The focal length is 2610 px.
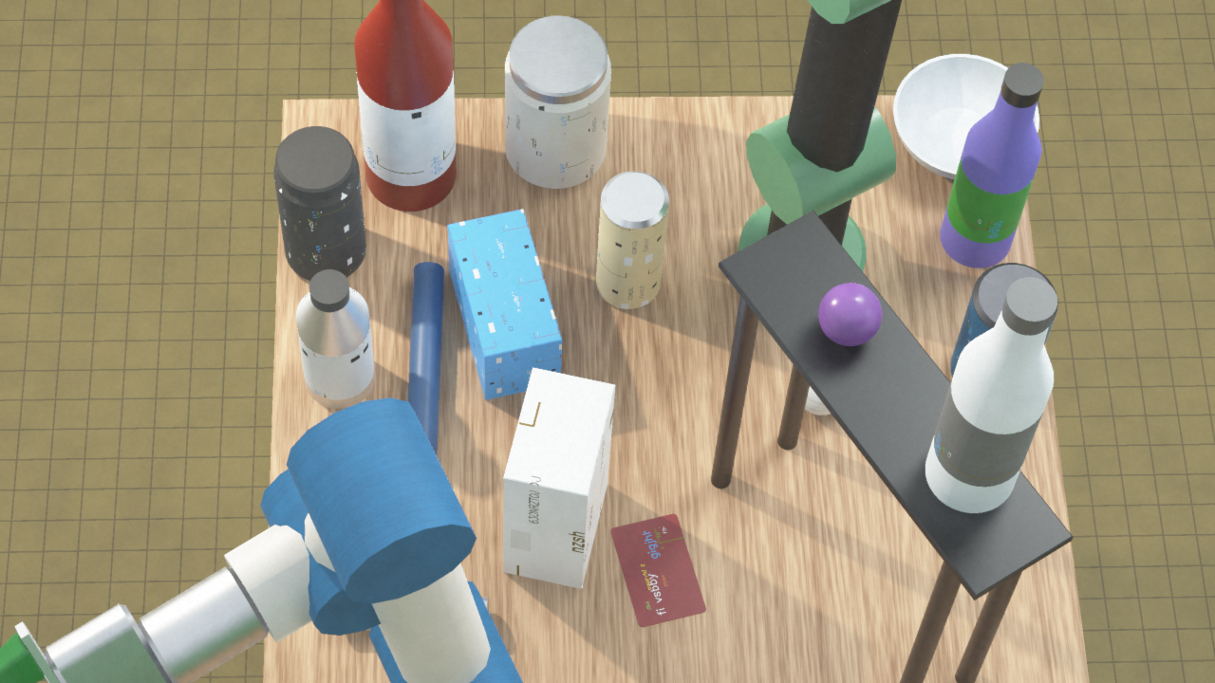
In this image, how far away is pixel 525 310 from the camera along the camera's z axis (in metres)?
2.039

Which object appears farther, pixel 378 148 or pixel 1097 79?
pixel 1097 79

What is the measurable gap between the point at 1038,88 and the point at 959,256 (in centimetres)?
22.4

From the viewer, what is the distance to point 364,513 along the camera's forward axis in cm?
146.0

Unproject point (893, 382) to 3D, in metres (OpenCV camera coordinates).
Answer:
(0.193, 0.028, 1.759)

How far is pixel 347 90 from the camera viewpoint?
3157mm

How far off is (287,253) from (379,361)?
0.118m

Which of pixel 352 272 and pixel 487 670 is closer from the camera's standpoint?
pixel 487 670

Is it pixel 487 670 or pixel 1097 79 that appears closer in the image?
pixel 487 670

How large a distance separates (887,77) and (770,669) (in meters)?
1.360

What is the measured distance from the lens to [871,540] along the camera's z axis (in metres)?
2.035

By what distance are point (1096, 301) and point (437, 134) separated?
1.207m

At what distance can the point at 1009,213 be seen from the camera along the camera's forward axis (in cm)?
208.7

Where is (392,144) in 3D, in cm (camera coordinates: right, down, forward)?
(-17.1, -15.7, 207.9)

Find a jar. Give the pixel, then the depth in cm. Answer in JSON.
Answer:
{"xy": [556, 101], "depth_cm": 206.7}

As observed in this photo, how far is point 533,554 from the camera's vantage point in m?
1.968

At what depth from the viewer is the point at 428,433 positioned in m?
2.039

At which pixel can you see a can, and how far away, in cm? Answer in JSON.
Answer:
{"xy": [631, 239], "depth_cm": 202.6}

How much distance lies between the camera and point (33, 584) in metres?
2.831
